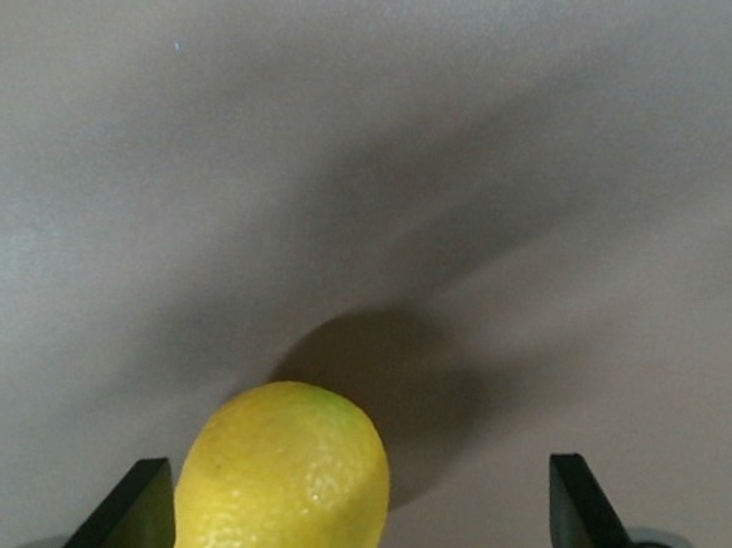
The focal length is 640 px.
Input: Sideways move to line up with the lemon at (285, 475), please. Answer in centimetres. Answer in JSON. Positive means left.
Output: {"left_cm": 2.1}
